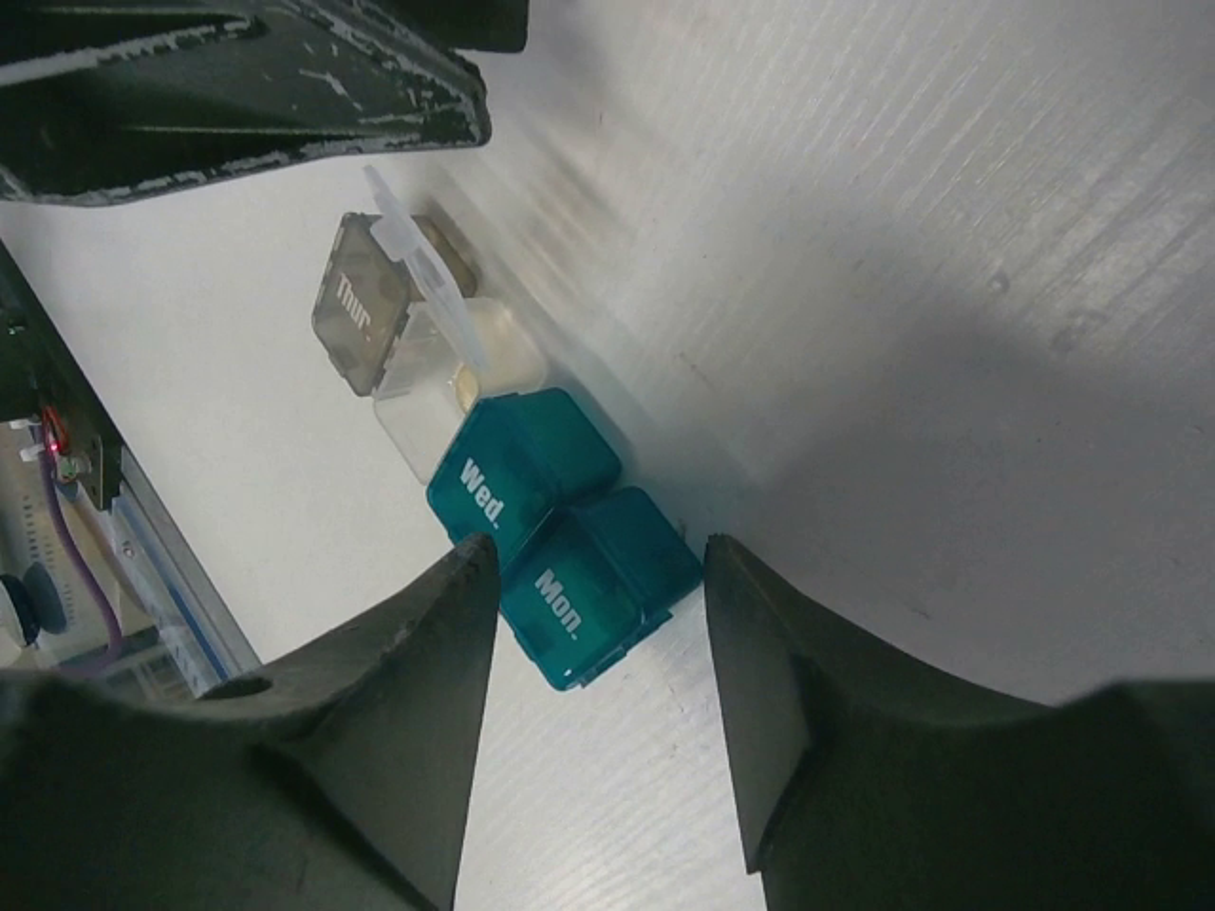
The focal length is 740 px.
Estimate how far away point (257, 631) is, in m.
0.334
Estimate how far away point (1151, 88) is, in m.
0.091
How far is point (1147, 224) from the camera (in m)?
0.094
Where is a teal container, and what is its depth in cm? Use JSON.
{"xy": [604, 568], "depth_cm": 14.4}
